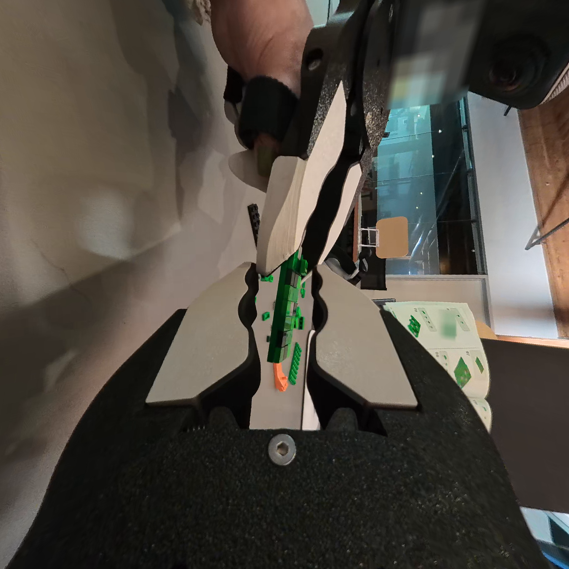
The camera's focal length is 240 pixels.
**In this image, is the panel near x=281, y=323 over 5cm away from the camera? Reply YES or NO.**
YES

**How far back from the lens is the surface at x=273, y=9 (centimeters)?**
12.0cm

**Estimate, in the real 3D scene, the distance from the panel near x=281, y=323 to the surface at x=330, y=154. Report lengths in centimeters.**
8.8cm

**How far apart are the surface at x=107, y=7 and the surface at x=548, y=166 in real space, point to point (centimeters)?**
539.7cm

